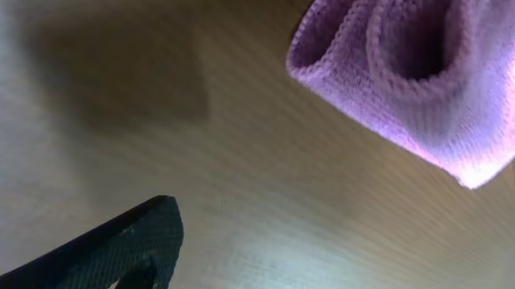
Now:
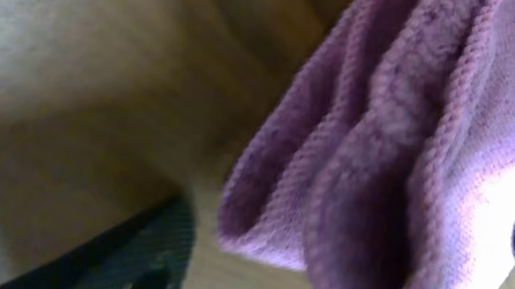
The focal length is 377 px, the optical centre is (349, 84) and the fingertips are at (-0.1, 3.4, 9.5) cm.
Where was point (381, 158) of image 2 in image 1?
out of view
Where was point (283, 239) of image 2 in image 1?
[342, 72]
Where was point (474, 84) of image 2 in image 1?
out of view
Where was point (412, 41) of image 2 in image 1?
out of view
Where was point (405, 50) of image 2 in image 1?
out of view
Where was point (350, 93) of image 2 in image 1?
out of view
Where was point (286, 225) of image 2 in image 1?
[346, 60]
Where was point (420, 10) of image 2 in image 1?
out of view
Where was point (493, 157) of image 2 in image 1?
[507, 33]
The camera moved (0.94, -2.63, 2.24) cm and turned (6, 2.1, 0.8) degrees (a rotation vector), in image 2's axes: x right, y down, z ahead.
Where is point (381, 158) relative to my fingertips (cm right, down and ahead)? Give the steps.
Match in image 1: out of view, so can't triangulate
Depth by eye ~ 7.5 cm
Right of the camera = (x - centre x) * depth / focal length = (381 - 349) * 7.5 / 377 = 0.6 cm
Down from the camera = (y - centre y) * depth / focal length = (158 - 84) * 7.5 / 377 = 1.5 cm
From the fingertips = (right, down, depth) - fingertips = (0.6, 1.5, 7.5) - (-0.1, 3.4, 9.5) = (0.7, -1.9, -2.0) cm
Between the fingers? no
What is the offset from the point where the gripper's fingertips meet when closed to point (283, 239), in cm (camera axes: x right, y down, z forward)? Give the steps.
Match in image 1: (342, 72)
Lens distortion: small
Corrected for the turn = (342, 72) rotated by (-6, -2.1, -0.8) degrees = (328, 112)
Disparity in y = 112 - 239 = -127 px
Pixels from centre = 112 - 84 = 28 px
Depth = (focal length * move down - pixels from centre * move ahead) / disparity = (377 * (-2.63) - 28 * 2.24) / (-127) = (-991.51 - 62.72) / (-127) = -1054.23 / (-127) = 8.3 cm
Right of the camera = (x - centre x) * depth / focal length = (283 - 349) * 8.3 / 377 = -1.5 cm
Down from the camera = (y - centre y) * depth / focal length = (239 - 84) * 8.3 / 377 = 3.4 cm
From the fingertips = (right, down, depth) - fingertips = (-1.5, 3.4, 8.3) - (-0.1, 3.4, 9.5) = (-1.4, 0.0, -1.2) cm
Between the fingers? yes
